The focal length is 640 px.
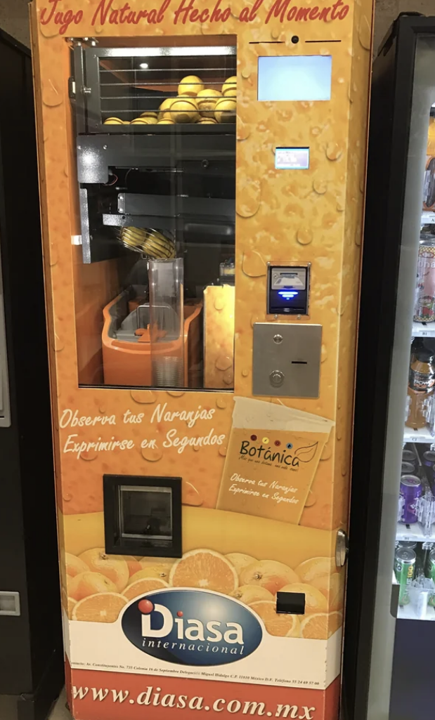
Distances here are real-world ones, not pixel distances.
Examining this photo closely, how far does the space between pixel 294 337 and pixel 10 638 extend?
4.47 ft

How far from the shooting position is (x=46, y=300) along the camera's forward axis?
184cm

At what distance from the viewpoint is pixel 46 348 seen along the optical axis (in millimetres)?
2180

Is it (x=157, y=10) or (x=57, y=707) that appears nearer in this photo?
(x=157, y=10)

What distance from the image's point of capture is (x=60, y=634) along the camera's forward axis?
2394 millimetres

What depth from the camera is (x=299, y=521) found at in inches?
72.2

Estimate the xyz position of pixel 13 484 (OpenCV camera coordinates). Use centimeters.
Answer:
(-64, 39, 198)

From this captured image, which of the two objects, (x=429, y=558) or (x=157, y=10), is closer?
(x=157, y=10)

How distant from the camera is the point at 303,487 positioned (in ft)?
5.94

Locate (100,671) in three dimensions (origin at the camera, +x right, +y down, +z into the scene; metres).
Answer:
(-0.37, 0.98, 2.00)

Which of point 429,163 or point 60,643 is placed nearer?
point 429,163

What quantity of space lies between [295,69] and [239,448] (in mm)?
1013

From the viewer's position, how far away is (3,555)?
204cm

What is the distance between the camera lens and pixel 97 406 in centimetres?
183

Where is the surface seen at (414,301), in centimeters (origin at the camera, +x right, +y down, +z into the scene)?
(54, -16, 177)

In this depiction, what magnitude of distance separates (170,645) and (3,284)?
1.20m

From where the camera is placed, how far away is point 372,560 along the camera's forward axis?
1929 mm

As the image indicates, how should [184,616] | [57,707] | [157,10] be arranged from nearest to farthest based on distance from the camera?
[157,10]
[184,616]
[57,707]

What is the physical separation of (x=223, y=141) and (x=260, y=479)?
37.2 inches

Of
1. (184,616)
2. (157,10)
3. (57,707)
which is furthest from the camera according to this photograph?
(57,707)

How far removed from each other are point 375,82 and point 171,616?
176 cm

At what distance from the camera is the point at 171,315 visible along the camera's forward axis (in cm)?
195

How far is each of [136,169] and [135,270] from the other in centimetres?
31
